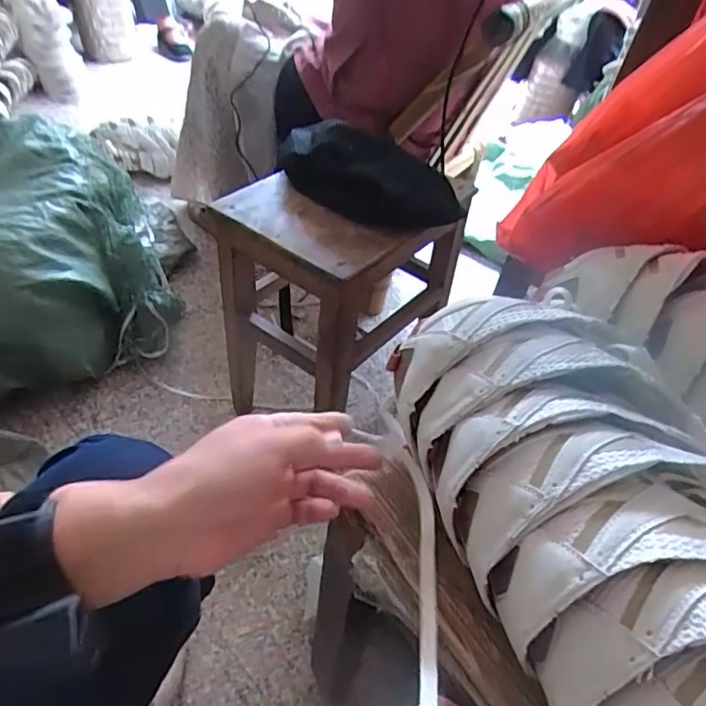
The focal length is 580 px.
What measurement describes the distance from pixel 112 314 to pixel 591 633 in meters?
0.95

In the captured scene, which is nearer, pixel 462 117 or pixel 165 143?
pixel 462 117

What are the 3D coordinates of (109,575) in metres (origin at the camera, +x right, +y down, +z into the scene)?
(-0.126, 0.115, 0.298)

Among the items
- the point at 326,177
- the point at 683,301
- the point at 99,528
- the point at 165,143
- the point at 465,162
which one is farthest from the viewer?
the point at 165,143

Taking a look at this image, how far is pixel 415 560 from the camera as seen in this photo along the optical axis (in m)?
0.39

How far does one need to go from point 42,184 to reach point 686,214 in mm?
986

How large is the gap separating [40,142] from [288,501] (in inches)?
37.49

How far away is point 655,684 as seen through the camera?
241 mm

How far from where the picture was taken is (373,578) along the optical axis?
40.1cm

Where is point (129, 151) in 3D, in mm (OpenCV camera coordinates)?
(-611, -551, 1582)

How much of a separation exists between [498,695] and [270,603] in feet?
1.78

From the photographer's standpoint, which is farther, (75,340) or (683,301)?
(75,340)

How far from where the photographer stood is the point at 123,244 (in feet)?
3.47

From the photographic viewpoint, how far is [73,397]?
103.6 cm

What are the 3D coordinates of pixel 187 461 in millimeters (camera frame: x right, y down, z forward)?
(-88, 58, 308)

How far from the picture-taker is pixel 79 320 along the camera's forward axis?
3.133 feet

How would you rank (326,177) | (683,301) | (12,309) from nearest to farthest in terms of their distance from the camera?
(683,301)
(326,177)
(12,309)

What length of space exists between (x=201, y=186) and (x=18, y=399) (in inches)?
26.93

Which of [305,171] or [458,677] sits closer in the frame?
[458,677]

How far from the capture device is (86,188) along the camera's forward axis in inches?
39.57

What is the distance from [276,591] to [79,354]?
1.745 ft

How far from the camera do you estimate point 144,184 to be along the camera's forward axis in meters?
1.59

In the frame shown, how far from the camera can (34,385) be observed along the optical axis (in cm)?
100.5
